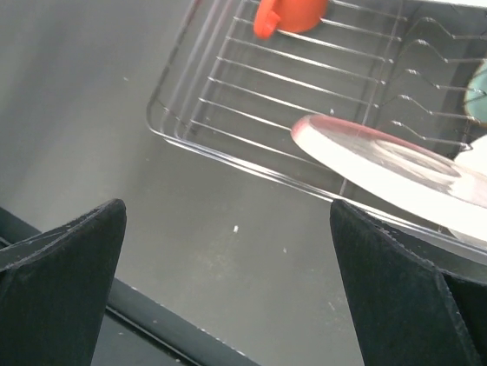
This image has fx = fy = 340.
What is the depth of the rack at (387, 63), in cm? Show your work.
True size ≈ 39.4 cm
Edges: (187, 18), (485, 130)
Size in the image = √((485 - 187)² + (130 - 18)²) = 318 px
Depth = focal length · true size / size in the image = 340 · 39.4 / 318 = 42.1 cm
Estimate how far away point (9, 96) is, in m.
0.478
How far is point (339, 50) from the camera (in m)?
0.439
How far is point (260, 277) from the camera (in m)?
0.389
